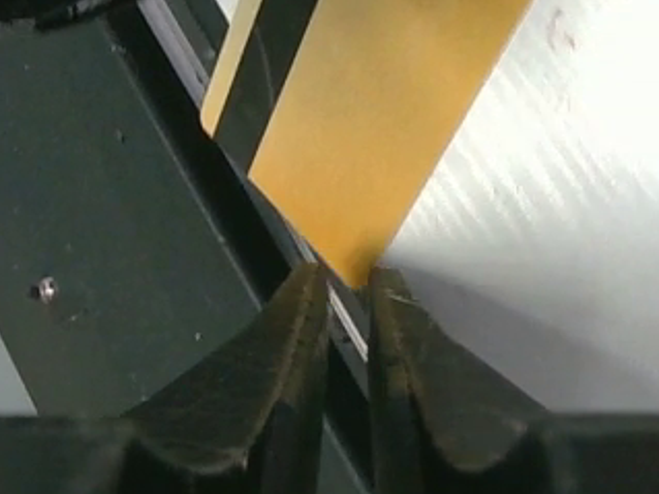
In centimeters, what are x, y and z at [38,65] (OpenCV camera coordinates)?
(-7.8, -4.9, 21.7)

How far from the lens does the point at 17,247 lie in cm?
25.6

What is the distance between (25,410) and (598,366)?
223 mm

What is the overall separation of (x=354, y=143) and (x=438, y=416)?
2.94 inches

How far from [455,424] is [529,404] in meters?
0.01

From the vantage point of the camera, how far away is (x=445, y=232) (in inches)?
5.48

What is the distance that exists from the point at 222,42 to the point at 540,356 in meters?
0.09

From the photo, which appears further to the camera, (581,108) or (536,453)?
(581,108)

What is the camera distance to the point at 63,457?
34mm

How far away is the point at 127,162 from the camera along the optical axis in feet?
0.66

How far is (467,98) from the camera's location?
127mm

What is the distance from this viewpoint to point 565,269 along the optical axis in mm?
125

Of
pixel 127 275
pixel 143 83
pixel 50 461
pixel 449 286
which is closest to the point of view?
pixel 50 461

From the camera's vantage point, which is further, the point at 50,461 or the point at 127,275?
the point at 127,275

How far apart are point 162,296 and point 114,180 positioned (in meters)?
0.03

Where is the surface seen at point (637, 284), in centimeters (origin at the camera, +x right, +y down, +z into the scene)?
(4.5, 0.5, 11.7)

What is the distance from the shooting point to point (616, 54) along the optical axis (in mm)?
108

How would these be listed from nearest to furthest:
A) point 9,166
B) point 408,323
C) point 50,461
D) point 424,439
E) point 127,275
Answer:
point 50,461 < point 424,439 < point 408,323 < point 127,275 < point 9,166

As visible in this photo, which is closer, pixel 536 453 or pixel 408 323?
pixel 536 453

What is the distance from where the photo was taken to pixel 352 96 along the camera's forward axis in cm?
14.3

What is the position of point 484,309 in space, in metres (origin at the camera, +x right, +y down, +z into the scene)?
(0.026, 0.010, 0.138)

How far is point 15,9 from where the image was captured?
0.09 meters
